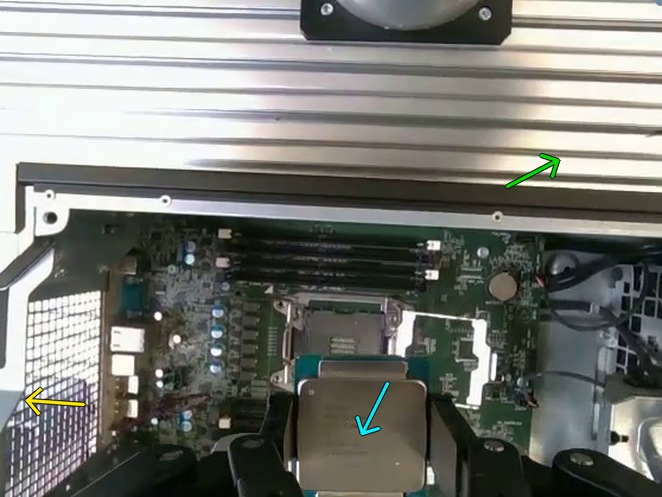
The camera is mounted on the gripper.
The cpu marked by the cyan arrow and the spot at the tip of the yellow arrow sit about 7.1 in from each other.
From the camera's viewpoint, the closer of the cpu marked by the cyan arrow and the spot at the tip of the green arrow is the cpu marked by the cyan arrow.
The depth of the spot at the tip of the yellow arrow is 9.0 in.
